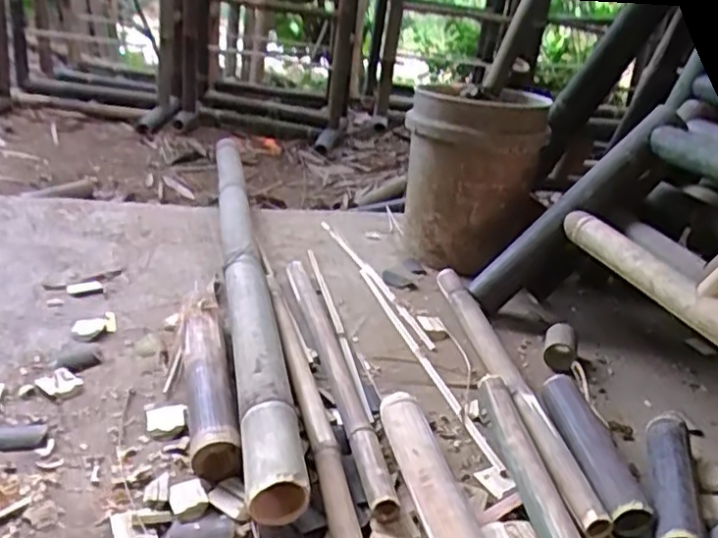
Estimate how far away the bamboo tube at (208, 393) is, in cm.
95.3
